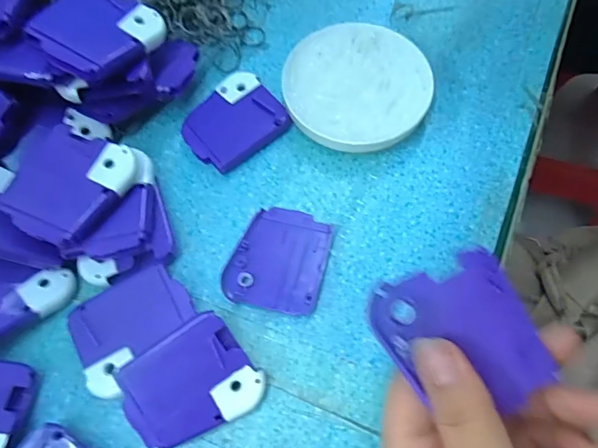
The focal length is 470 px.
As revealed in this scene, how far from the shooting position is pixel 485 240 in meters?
0.268

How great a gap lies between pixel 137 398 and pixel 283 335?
7.7 centimetres

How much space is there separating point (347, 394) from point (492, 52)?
24.7 centimetres

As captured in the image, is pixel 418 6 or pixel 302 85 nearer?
pixel 302 85

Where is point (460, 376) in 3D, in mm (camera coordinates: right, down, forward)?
(57, 54, 165)

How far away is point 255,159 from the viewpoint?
0.964 feet

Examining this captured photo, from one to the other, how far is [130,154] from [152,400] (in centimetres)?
12.8

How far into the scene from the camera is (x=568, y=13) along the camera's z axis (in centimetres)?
33.1

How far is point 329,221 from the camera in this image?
0.903 ft

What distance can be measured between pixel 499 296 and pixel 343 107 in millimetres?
158

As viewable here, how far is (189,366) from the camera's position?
226 millimetres

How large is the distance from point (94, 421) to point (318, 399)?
0.113 m

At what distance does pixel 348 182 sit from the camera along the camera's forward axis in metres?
0.285

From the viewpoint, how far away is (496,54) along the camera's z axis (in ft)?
1.056

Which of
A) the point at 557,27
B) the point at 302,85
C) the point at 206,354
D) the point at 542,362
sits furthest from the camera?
the point at 557,27

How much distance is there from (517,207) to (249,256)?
16.2 cm

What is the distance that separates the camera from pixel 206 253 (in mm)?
270

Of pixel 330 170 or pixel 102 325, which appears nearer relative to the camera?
pixel 102 325

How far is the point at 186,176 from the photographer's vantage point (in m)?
0.291

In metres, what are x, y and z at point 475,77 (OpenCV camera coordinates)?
(0.119, -0.099, 0.315)

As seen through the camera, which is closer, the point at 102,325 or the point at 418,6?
the point at 102,325

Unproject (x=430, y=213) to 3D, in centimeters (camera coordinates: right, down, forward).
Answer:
(7.7, -0.6, 27.6)

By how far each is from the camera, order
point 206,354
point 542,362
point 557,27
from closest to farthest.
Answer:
point 542,362, point 206,354, point 557,27
